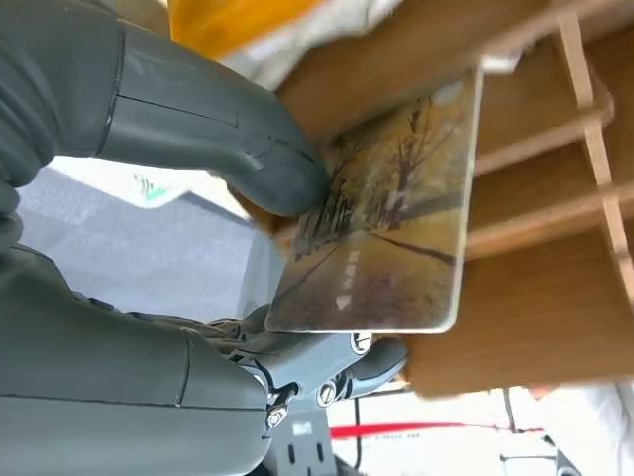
| the spot at pixel (438, 365) distance to camera (cm) | 20.5 |
| the spot at pixel (438, 365) → the spot at pixel (469, 285) length (cm) | 4.2 |
| closest between the spot at pixel (481, 293) and the spot at pixel (633, 364) | spot at pixel (633, 364) |
| depth to the spot at pixel (590, 231) (cm) | 18.5 |
| sensor-to-spot at pixel (469, 285) distance (cm) | 21.2 |
| camera-to-spot at pixel (430, 389) distance (cm) | 20.2 |
